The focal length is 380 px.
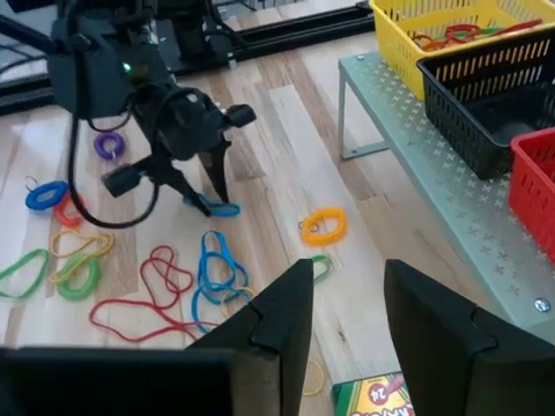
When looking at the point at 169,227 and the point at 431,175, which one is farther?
the point at 169,227

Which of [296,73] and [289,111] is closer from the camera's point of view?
[289,111]

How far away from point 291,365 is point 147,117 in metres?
0.374

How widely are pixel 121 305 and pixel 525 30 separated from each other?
1.538 feet

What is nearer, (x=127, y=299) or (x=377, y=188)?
(x=127, y=299)

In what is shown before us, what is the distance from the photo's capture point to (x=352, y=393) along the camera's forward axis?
0.302m

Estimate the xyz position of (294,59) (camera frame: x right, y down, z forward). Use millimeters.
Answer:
(31, -266, 673)

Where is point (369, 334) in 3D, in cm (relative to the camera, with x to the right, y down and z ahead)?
(8.9, 12.2, 35.6)

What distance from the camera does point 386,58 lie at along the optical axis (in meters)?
0.385

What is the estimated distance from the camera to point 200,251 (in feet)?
1.450

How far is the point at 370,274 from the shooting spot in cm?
39.4

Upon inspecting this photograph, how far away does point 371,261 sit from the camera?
404 mm

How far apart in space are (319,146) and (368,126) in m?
0.081

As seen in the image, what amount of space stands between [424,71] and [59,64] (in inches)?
11.83

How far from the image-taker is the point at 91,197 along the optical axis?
20.45 inches

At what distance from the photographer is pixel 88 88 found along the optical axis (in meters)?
0.333

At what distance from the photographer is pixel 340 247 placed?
0.420 meters

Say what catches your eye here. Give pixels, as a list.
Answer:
- thin blue rubber band (219, 208)
